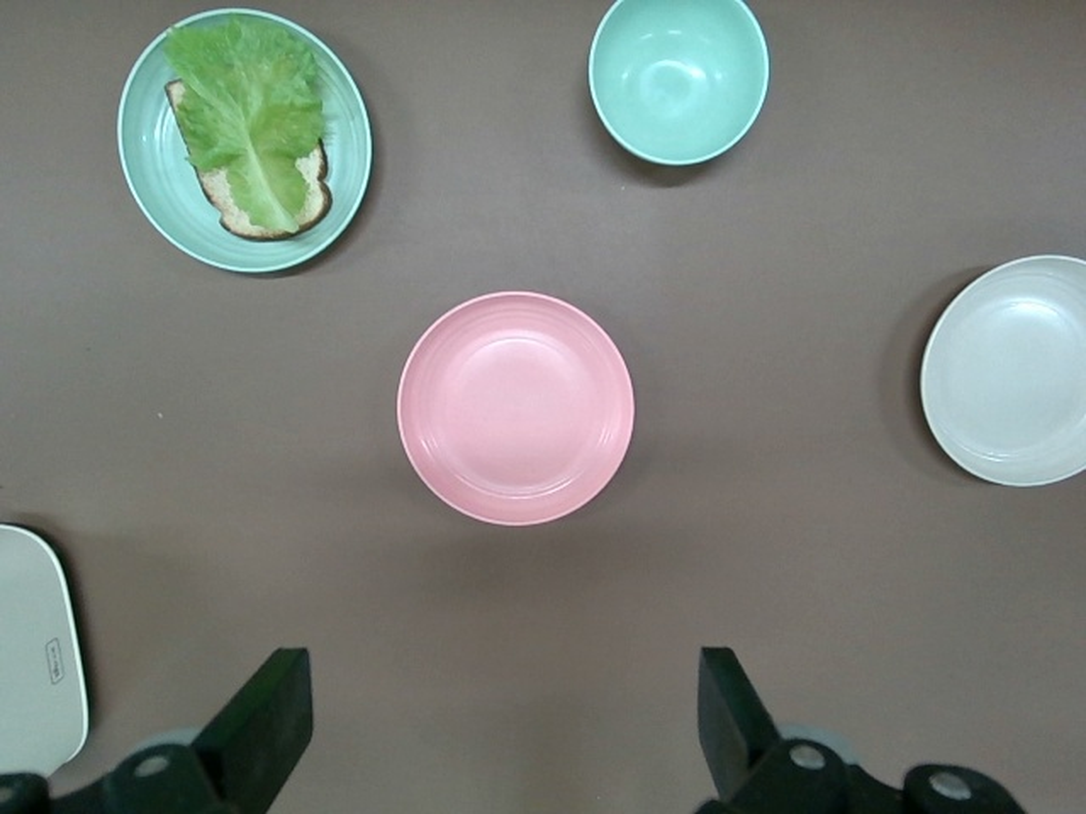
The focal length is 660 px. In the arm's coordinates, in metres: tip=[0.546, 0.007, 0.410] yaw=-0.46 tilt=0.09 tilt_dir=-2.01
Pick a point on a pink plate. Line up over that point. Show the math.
Pink plate: at (515, 407)
Going straight down, the gripper lands at: (535, 403)
Error right in the image ≈ -0.018 m
Error up in the image ≈ -0.004 m
Image right, in the arm's axes = (cos(yaw), sin(yaw)) = (cos(-0.46), sin(-0.46)) = (0.896, -0.444)
Image up, in the arm's axes = (-sin(yaw), cos(yaw)) = (0.444, 0.896)
Move = error right · image right + error up · image up = -0.018 · (0.896, -0.444) + (-0.004) · (0.444, 0.896) = (-0.018, 0.004) m
Target = tip + move = (0.546, 0.007) + (-0.018, 0.004) = (0.528, 0.011) m
Distance to move = √((-0.018)² + 0.004²) = 0.018 m
Lined up before moving (within 0.02 m)? 0.018 < 0.02, so yes
